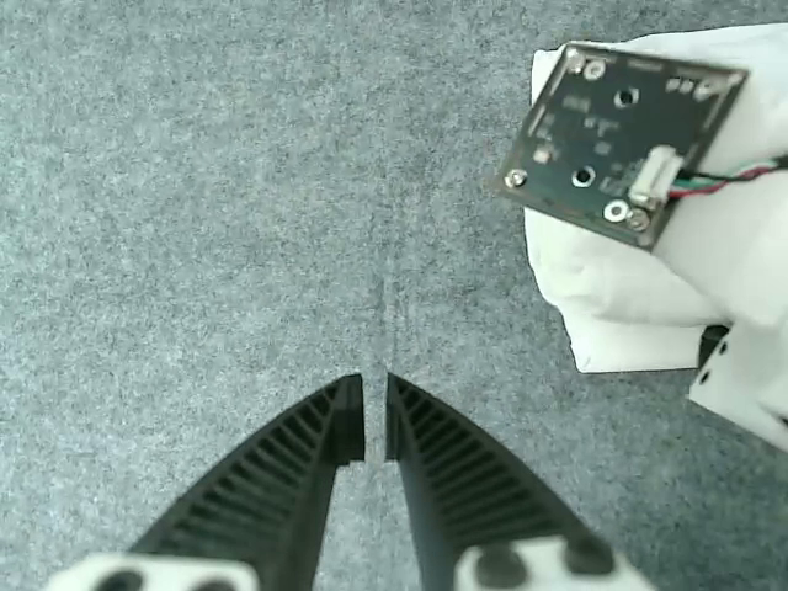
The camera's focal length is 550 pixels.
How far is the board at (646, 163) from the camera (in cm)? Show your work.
True span ≈ 4.4 cm
Edges: (618, 240), (684, 61)
Apparent span = sqrt((684 - 618)^2 + (240 - 61)^2) = 191 px
Distance = focal length * true span / apparent span = 550 * 4.4 / 191 = 12.7 cm
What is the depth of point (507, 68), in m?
0.262
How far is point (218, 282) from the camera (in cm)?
28.6
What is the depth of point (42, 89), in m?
0.308
